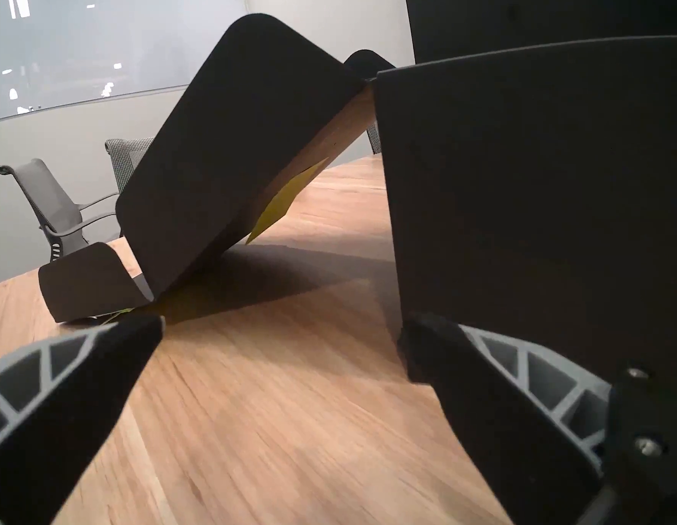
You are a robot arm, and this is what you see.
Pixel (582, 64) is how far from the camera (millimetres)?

113

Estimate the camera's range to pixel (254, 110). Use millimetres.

167

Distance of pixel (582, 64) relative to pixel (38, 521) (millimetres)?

186

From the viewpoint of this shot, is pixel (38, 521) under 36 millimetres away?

Nope.

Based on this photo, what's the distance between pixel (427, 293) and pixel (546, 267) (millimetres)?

49

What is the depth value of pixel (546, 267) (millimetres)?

148

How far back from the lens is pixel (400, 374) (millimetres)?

213

